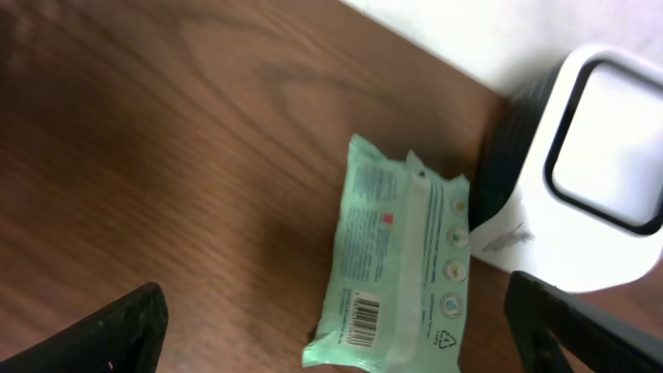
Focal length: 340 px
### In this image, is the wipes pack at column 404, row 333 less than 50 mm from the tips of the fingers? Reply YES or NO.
NO

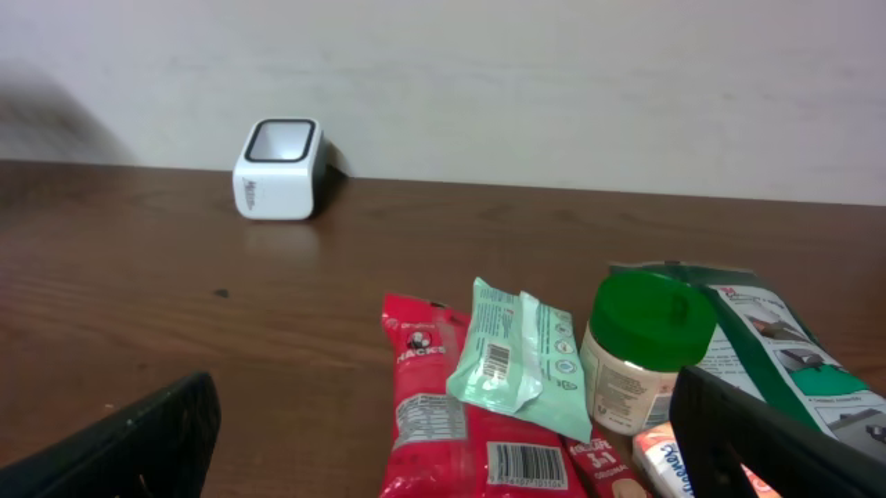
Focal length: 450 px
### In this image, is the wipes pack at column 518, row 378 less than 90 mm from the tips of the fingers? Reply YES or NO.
NO

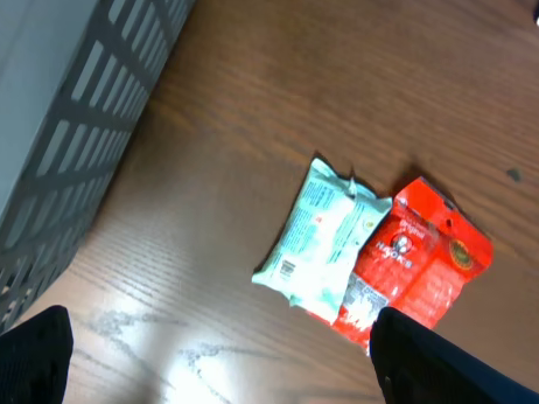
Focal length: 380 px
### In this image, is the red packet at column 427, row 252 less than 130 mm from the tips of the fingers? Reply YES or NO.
NO

